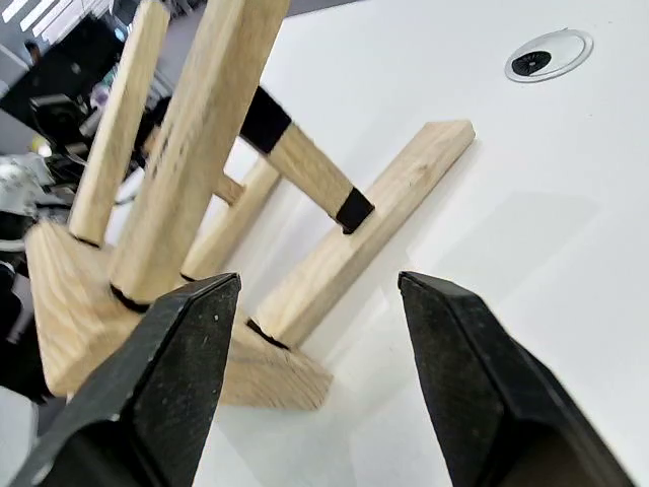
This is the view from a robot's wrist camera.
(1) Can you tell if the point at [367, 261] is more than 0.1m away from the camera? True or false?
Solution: true
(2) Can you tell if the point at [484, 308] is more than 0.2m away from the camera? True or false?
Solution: false
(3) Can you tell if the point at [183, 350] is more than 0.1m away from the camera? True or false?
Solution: false
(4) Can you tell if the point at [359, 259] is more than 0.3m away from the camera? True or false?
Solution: false
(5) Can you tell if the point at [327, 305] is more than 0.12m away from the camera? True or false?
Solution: true
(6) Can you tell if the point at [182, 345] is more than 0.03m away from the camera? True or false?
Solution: true
